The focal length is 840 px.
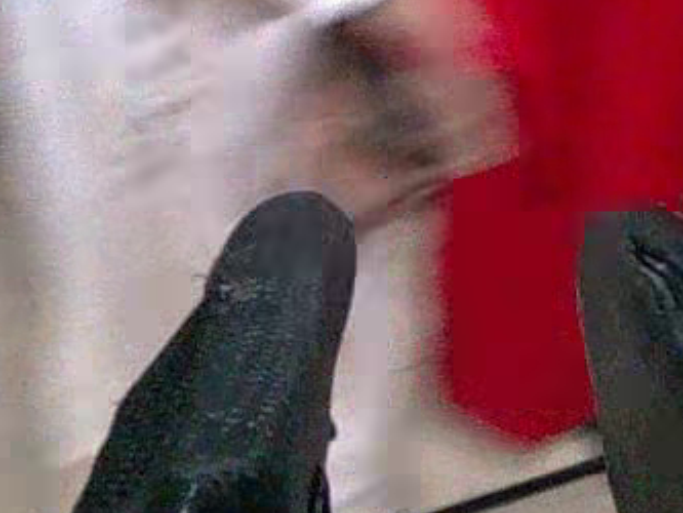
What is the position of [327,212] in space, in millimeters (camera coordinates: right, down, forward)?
(-2, -5, 95)

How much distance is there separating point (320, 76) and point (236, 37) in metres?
0.044

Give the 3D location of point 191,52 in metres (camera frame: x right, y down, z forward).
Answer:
(-0.072, -0.099, 0.400)

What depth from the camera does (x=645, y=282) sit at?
7.7 centimetres

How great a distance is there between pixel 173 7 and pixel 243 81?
0.165 feet

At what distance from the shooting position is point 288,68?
0.369 metres

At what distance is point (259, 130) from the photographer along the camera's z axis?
1.308ft

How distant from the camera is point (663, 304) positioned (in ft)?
0.241

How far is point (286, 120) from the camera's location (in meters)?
0.390

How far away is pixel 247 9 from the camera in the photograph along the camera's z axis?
1.189ft

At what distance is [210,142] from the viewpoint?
42.6 cm

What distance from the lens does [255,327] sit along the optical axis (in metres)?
0.071

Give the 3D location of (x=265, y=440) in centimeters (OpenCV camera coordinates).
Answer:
(-0.5, 1.3, 6.3)

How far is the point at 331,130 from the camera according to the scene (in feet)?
1.268
